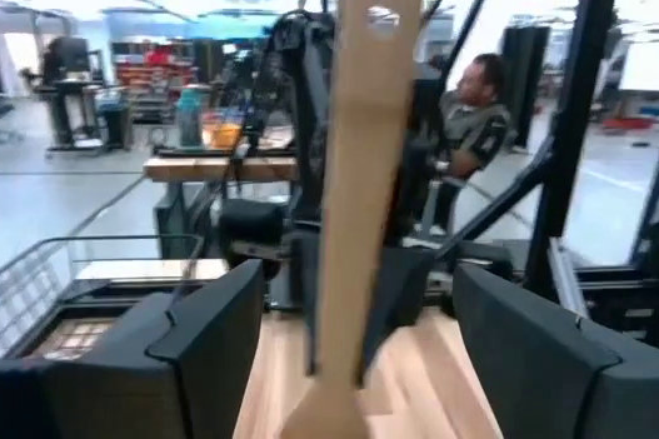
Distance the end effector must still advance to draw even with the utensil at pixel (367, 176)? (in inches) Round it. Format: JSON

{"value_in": 2}

